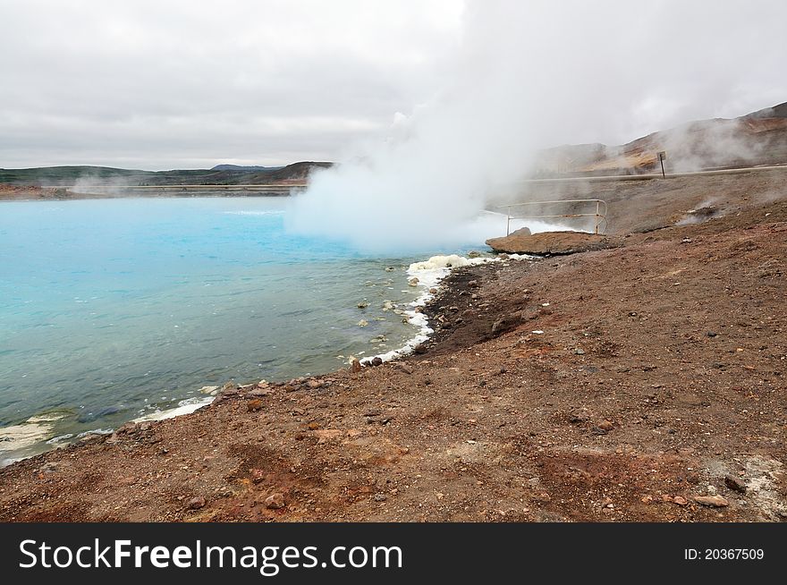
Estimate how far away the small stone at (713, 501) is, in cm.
328.9
